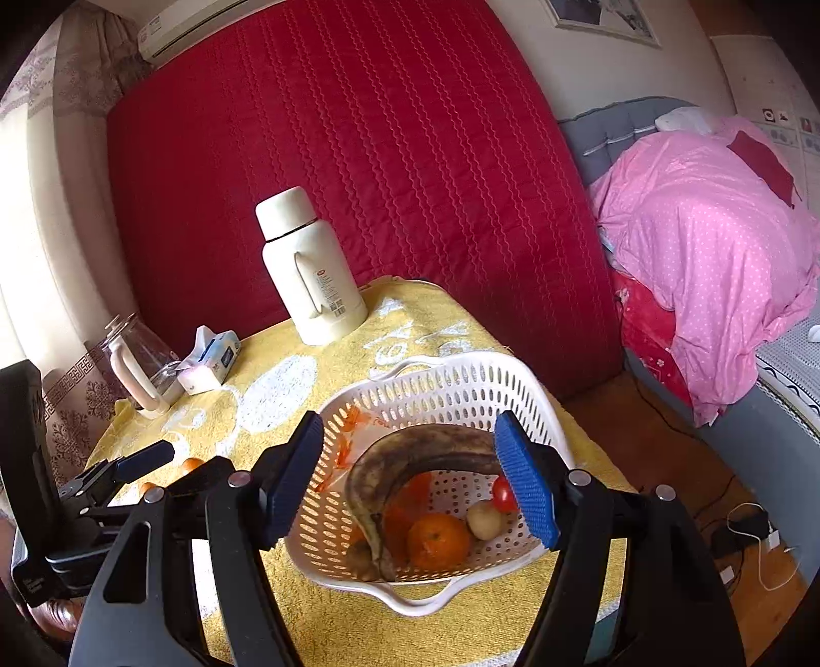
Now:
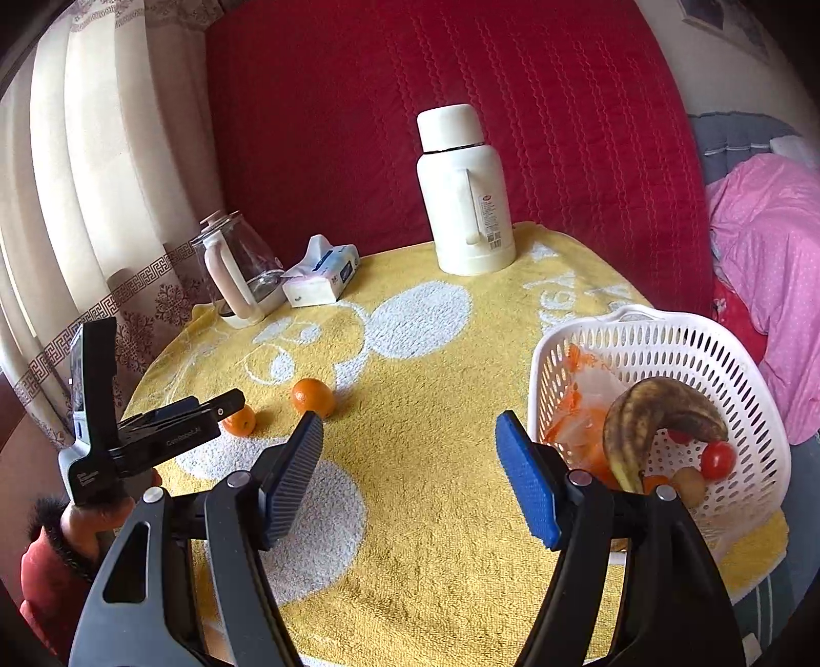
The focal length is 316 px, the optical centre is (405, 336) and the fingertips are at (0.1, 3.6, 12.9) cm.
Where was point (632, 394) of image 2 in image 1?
[371, 448]
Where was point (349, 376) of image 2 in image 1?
[225, 451]
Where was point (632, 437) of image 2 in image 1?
[358, 487]
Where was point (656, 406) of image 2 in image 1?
[395, 457]
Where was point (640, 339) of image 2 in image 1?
[423, 387]
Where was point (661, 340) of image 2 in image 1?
[448, 383]
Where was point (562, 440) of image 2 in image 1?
[329, 490]
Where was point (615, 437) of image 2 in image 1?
[347, 487]
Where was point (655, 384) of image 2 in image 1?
[402, 435]
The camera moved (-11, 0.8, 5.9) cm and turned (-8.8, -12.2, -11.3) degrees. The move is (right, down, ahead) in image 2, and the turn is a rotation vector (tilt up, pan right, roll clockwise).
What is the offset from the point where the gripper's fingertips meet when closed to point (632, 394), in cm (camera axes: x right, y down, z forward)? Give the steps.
Match in image 1: (371, 448)
Lens distortion: too large to triangulate
Estimated depth ~ 13.1 cm
Right of the camera ~ 11.8 cm
Down from the camera ~ 3.0 cm
Offset = (right, down, depth) - fingertips = (11.8, 3.0, 13.1) - (0.1, 3.6, 12.9) = (11.7, -0.6, 0.2) cm
Between the fingers? no
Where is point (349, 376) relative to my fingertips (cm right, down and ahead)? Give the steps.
Match in image 1: (225, 451)
Lens distortion: too large to triangulate
Estimated depth ~ 33.1 cm
Right of the camera = (x - centre x) * depth / focal length = (349 - 405) * 33.1 / 316 = -5.9 cm
Down from the camera = (y - centre y) * depth / focal length = (376 - 336) * 33.1 / 316 = 4.2 cm
Offset = (right, down, depth) - fingertips = (-5.9, 4.2, 33.1) - (0.1, 3.6, 12.9) = (-6.0, 0.6, 20.2) cm
Between the fingers? no
